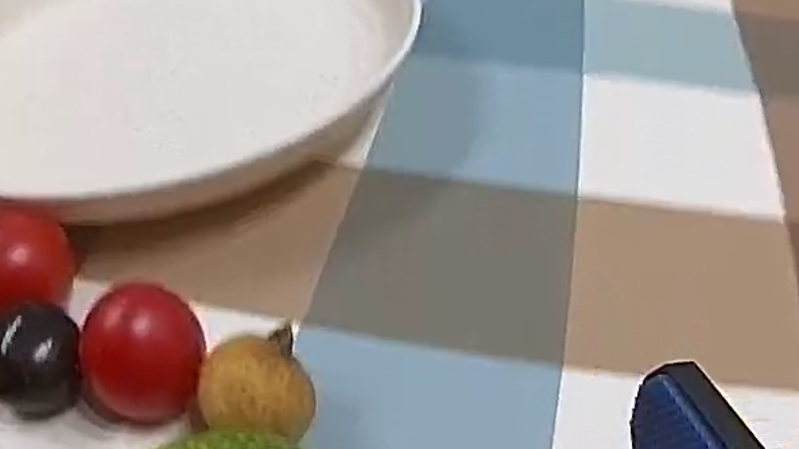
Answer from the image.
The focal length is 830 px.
**Within the frame, could more equal-width items be lined up side by side to the right of the tomatoes than to its left?**
yes

**Sweeping your eyes across from the left edge, would the tomatoes be seen after or before the midpoint?**
before

